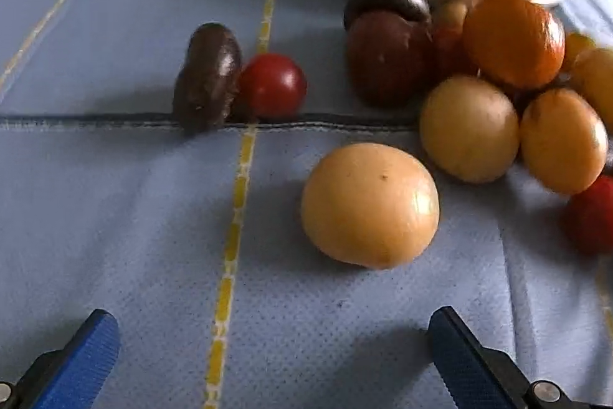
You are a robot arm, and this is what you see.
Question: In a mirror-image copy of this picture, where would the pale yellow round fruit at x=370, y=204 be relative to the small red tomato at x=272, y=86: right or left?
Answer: Left

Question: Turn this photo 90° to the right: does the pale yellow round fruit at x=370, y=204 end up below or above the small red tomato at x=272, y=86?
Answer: Below

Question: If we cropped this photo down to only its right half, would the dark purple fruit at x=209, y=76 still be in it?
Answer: No

